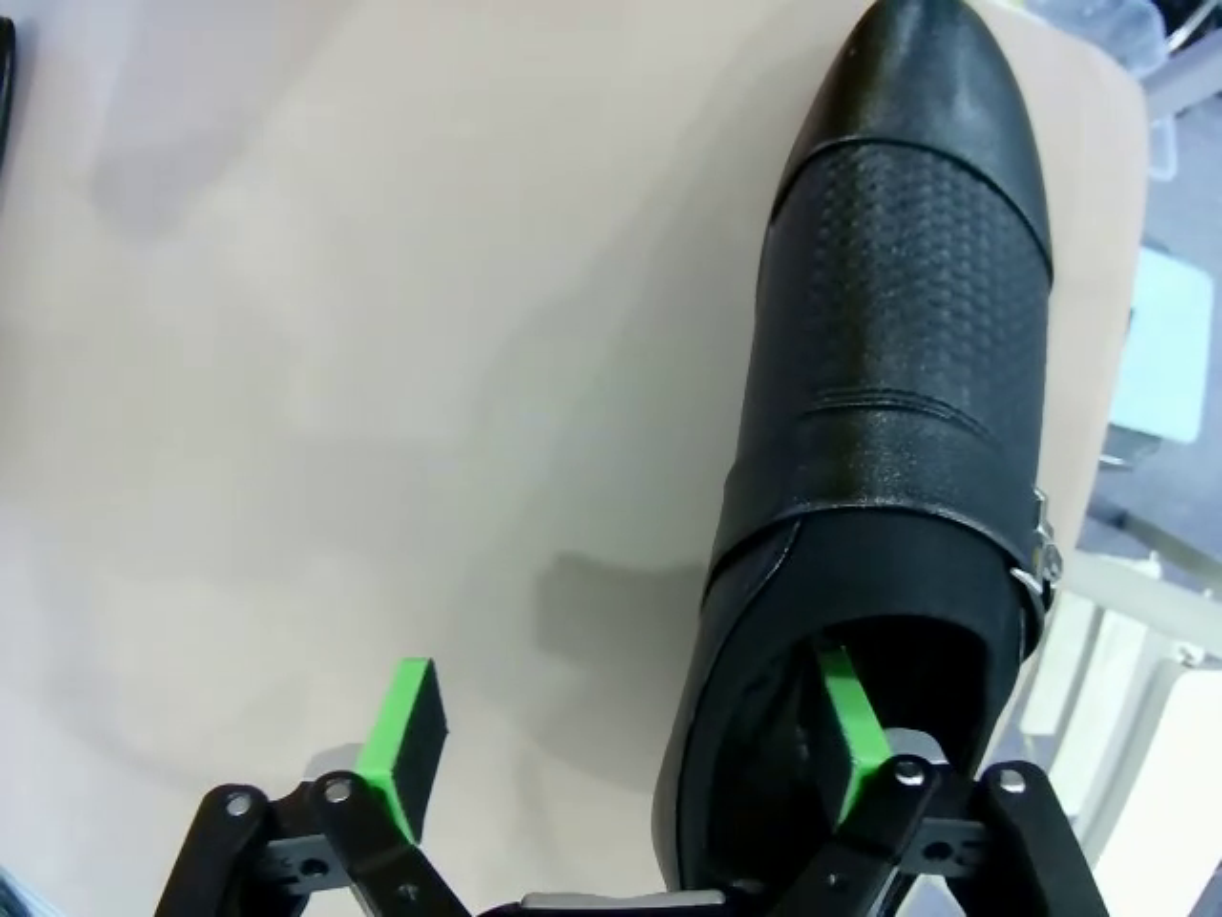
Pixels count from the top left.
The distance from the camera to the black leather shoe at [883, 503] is 11.2 cm.
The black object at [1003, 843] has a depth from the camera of 8.0 cm.
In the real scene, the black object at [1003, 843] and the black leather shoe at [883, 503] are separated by 6.0 cm, point to point.
